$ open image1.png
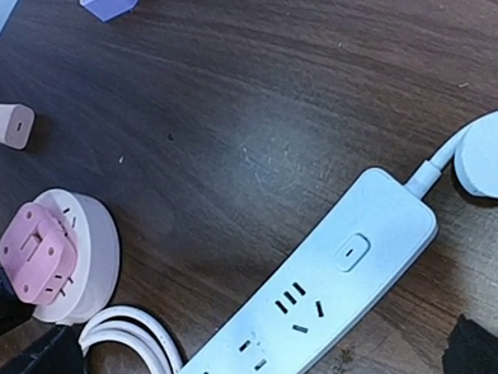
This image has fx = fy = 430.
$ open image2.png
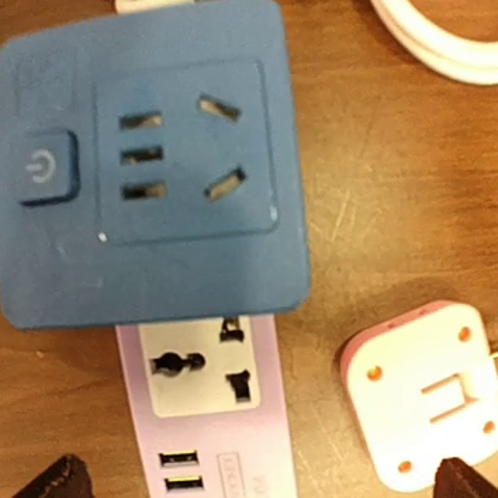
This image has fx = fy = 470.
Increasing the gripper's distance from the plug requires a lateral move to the left.
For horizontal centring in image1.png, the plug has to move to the right.
